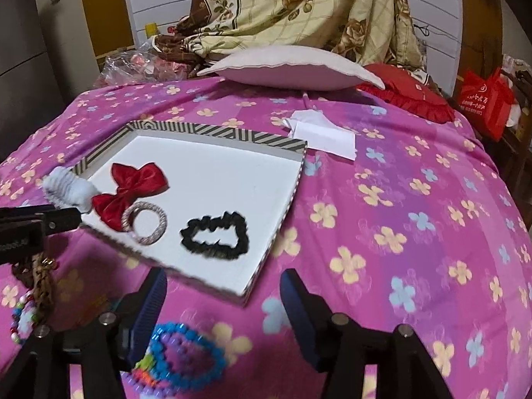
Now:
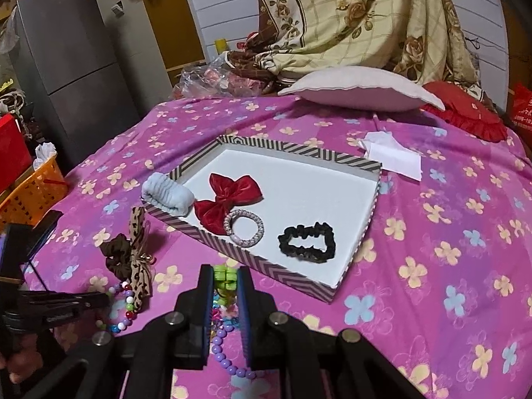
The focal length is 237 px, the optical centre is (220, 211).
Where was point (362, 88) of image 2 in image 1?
[291, 66]
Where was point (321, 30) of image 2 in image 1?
[256, 12]
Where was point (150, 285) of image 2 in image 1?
[52, 293]
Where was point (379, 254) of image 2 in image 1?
[304, 246]
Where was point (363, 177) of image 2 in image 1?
[285, 158]
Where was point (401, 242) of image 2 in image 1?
[332, 230]
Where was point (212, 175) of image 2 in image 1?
[114, 165]
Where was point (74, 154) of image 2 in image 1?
[0, 153]
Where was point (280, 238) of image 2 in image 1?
[183, 232]
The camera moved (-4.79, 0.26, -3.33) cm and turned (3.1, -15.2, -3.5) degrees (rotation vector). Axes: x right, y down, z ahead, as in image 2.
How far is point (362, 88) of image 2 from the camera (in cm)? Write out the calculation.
Match in image 1: (291, 66)
Lens distortion: too large to triangulate
Estimated depth ≈ 41.5 cm
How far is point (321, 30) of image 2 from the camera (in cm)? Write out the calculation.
Match in image 1: (256, 12)
Lens distortion: too large to triangulate
Estimated depth ≈ 69.9 cm
